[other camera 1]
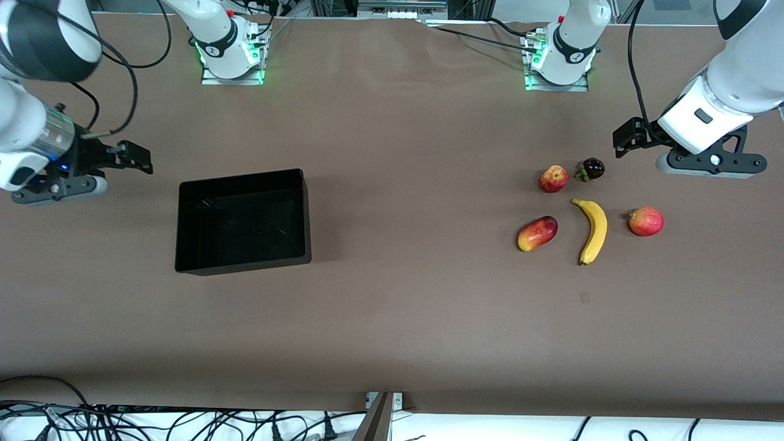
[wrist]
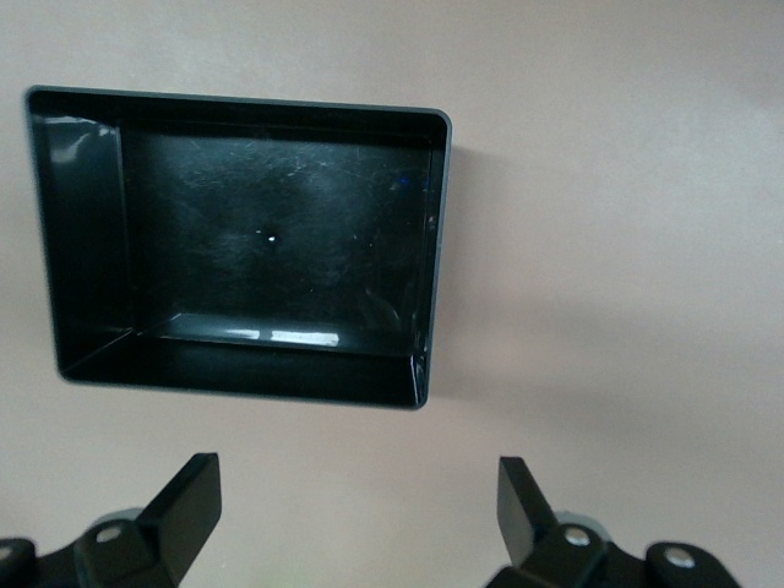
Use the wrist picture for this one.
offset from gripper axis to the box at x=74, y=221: Left: 26.8 centimeters and up: 9.6 centimeters.
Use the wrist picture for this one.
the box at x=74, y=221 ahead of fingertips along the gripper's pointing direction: 26.3 centimeters.
